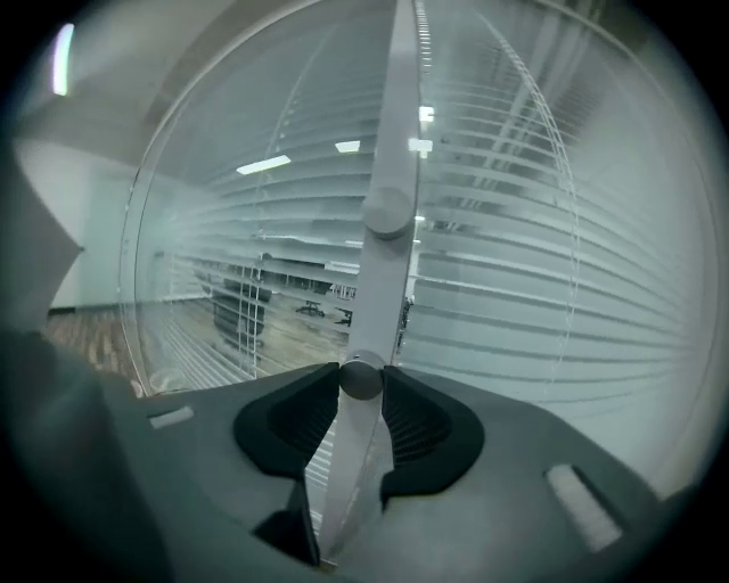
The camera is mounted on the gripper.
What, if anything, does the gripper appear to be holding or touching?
A round grey knob-like fitting.
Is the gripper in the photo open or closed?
Nearly closed.
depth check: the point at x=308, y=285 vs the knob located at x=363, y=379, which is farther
the point at x=308, y=285
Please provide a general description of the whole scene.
The photo is a fisheye view of an indoor space, with transparent panels and horizontal blinds on either side of a light grey vertical bar bearing round fittings. A grey gripper with black, ribbed fingertips is visible in the foreground. Bright ceiling lights and a wood-toned floor can also be seen.
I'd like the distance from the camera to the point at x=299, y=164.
about 15.9 cm
